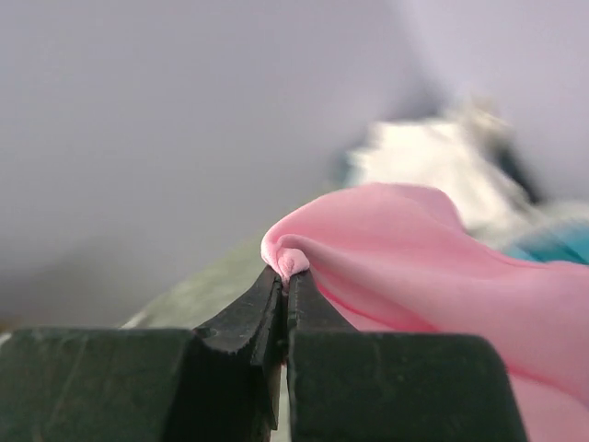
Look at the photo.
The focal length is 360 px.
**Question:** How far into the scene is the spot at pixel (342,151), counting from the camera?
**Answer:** 770mm

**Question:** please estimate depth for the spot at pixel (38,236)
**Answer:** 719mm

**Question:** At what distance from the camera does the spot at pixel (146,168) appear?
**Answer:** 685mm

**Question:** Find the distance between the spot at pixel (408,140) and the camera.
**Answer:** 597mm

